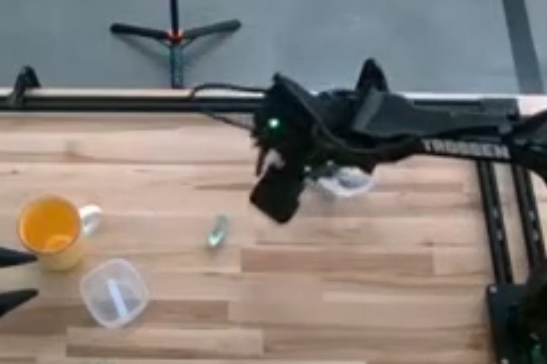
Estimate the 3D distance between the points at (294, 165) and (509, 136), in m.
0.295
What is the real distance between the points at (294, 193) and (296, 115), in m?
0.153
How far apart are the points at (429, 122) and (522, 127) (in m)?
0.093
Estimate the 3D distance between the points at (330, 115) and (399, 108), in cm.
7.9
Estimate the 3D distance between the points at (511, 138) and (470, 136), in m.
0.040
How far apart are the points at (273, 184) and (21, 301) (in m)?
0.349
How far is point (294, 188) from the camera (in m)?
0.971
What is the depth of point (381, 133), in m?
0.782
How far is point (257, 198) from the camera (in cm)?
94.3
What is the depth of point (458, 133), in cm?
74.5
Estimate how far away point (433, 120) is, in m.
0.770
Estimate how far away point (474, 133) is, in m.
0.737
